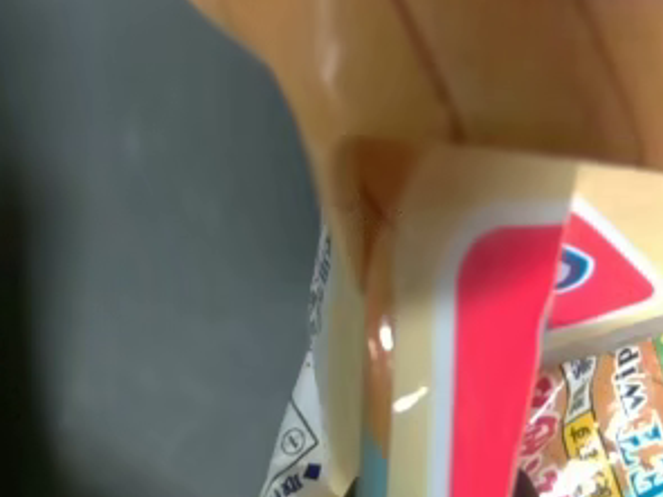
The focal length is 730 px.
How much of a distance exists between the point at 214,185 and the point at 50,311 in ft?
0.118

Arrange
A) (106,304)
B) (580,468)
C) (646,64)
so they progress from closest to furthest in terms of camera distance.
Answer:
(646,64) < (580,468) < (106,304)

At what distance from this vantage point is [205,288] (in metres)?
0.128

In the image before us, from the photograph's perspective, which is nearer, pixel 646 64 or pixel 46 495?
pixel 646 64

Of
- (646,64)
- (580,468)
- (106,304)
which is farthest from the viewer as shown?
(106,304)

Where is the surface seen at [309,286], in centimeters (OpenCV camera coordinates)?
(-0.4, 0.7, 12.7)

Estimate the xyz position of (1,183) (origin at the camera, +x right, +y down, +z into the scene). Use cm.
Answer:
(-5.4, -1.1, 12.7)

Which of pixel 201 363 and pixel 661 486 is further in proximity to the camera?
pixel 201 363

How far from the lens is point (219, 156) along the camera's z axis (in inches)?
4.89

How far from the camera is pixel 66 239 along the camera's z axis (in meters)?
0.128

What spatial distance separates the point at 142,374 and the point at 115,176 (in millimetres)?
34

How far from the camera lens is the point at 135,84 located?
12.3 centimetres

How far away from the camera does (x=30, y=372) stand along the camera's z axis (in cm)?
13.3

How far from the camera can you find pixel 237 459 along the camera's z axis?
13.4cm

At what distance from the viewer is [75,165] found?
4.97 inches

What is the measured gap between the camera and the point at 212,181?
12.5 centimetres

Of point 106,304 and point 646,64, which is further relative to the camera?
point 106,304

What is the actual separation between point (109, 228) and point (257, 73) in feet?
0.118

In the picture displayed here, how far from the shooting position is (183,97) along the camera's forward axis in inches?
4.84

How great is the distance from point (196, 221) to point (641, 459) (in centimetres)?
8.2

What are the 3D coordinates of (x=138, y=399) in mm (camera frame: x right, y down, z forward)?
(-33, 26, 133)

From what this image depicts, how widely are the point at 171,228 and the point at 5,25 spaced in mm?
41
